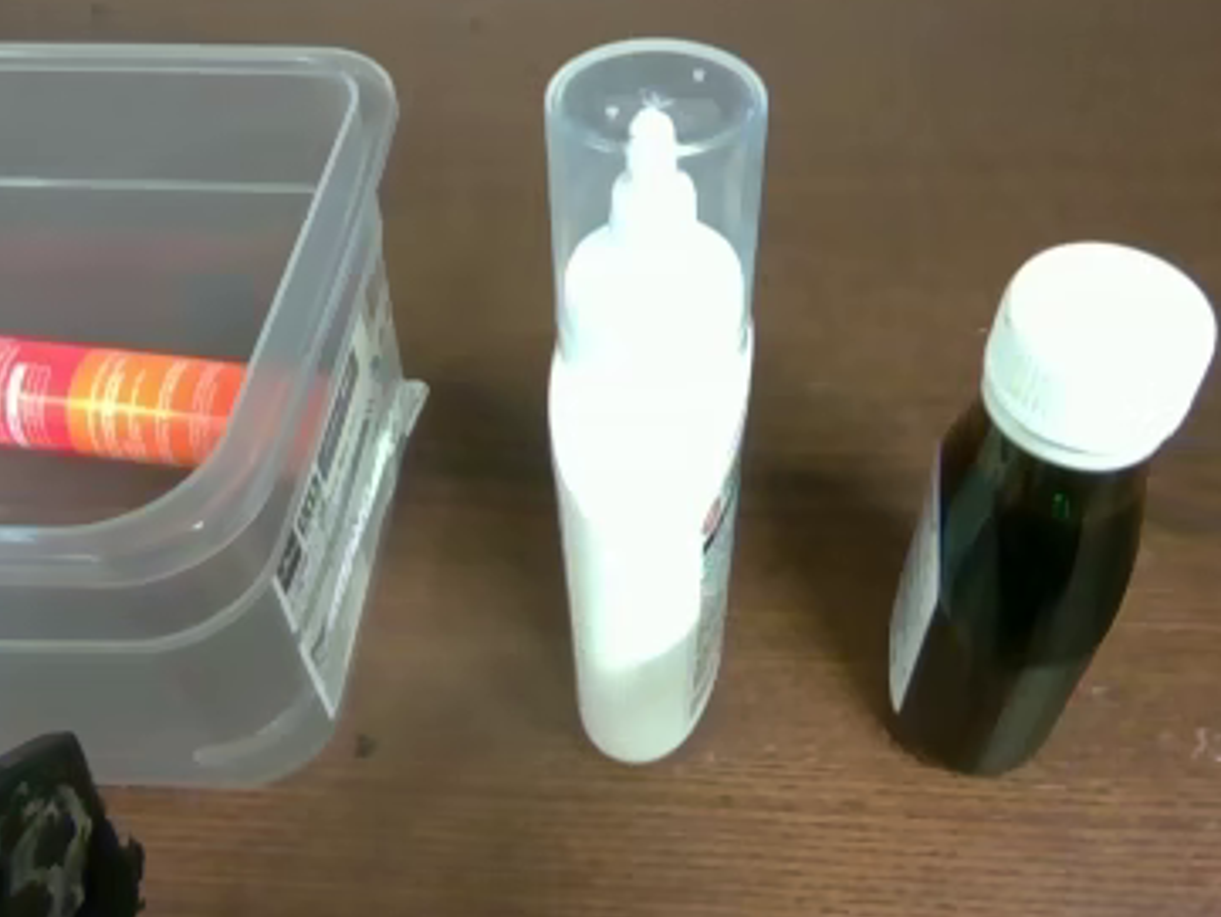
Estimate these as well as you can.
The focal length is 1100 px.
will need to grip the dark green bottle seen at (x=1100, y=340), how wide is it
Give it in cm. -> 3.3
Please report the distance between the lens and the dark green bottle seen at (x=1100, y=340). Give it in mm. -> 154
